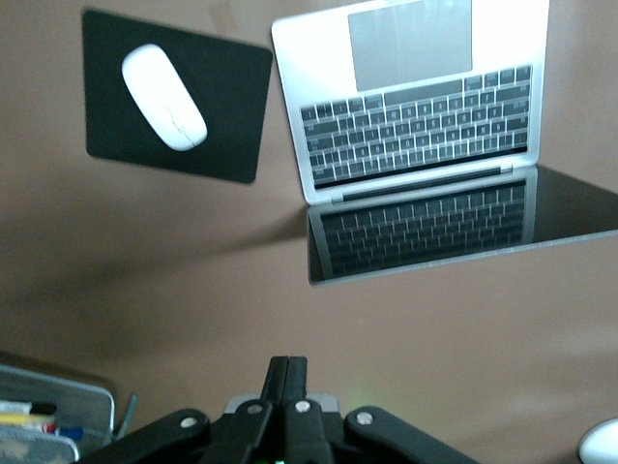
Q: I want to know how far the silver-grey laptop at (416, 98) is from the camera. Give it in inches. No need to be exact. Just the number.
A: 17
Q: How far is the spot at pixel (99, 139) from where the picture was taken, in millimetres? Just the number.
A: 453
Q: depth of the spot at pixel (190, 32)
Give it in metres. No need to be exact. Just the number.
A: 0.41
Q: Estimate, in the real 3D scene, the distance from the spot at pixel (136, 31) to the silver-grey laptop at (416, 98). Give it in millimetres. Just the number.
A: 321
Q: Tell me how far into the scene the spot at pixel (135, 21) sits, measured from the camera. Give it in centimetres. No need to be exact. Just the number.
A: 41
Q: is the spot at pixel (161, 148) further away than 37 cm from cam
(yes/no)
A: yes
